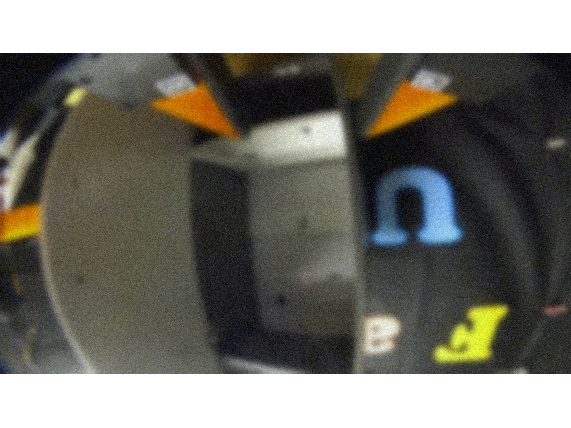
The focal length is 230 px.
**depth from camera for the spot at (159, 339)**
32.0cm

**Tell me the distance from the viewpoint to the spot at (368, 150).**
76.5cm

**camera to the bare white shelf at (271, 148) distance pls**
50.7cm

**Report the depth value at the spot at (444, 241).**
61.9cm

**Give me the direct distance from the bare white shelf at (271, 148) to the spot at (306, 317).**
58.2cm

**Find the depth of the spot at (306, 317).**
64.1cm

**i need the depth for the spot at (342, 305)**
59.7cm

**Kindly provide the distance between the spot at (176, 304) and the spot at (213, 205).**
29.0cm

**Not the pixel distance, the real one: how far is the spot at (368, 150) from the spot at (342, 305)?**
63.0cm

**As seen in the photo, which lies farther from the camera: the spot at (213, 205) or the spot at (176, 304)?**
the spot at (213, 205)

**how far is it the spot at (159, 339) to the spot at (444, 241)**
86.8cm

